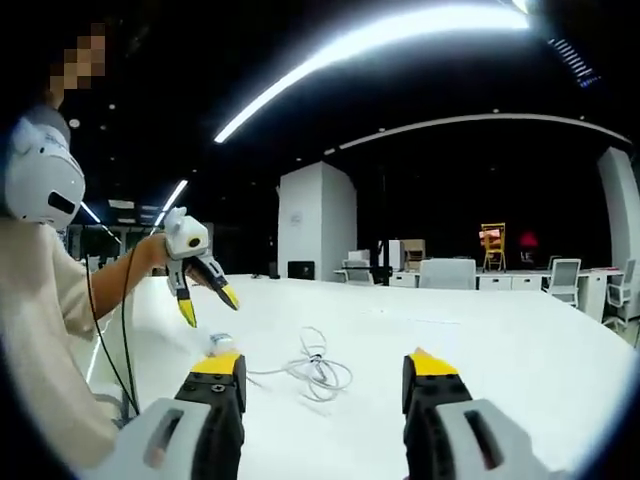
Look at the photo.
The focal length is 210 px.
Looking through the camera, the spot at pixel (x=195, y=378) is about 3 inches away.
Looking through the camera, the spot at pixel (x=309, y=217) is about 130 inches away.
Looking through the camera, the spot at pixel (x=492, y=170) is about 104 inches away.
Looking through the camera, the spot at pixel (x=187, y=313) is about 11 inches away.
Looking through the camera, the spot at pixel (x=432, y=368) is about 3 inches away.
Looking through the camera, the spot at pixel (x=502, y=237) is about 76 inches away.
